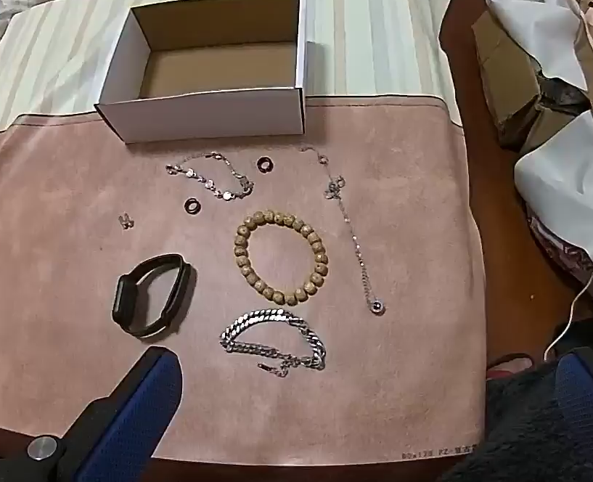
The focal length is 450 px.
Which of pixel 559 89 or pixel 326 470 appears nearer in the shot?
pixel 326 470

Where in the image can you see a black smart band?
(153, 295)

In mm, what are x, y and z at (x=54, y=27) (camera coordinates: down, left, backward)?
(-271, 333, -483)

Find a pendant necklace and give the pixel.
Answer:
(377, 308)

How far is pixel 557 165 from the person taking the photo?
701 millimetres

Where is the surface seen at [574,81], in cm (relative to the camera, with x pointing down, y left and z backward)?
(-29.4, -50.1, -66.7)

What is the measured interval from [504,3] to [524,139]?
28.6cm

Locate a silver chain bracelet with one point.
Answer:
(275, 342)

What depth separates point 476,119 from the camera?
2.927 feet

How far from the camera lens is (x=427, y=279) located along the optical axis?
354 mm

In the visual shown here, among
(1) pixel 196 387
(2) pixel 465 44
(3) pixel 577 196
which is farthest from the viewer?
(2) pixel 465 44

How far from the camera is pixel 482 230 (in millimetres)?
817

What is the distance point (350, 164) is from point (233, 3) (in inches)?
7.72

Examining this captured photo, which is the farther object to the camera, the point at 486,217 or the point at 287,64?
the point at 486,217

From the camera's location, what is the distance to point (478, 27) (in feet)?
2.757

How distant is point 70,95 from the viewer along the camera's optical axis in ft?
1.433

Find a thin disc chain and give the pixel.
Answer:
(213, 173)

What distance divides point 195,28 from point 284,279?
0.891 feet

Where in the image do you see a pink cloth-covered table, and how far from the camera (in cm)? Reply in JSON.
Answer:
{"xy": [32, 237], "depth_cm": 39.3}

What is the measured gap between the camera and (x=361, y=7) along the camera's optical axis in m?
0.450

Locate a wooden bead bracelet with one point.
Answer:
[280, 258]

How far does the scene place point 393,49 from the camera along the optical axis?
1.404 ft

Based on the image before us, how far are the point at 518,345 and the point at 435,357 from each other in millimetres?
515
